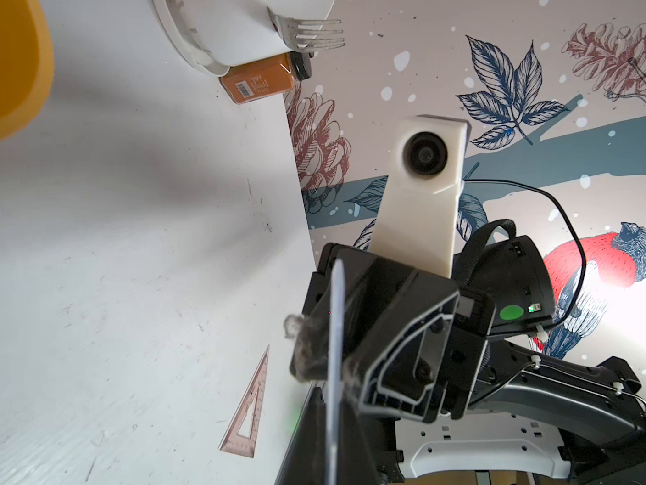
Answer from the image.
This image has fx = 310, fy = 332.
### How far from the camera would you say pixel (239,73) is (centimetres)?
About 37.1 centimetres

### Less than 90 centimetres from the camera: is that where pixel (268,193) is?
Yes

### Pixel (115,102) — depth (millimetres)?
About 236 millimetres

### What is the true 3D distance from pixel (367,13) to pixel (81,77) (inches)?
About 22.3 inches

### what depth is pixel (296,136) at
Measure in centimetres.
About 69.8 centimetres

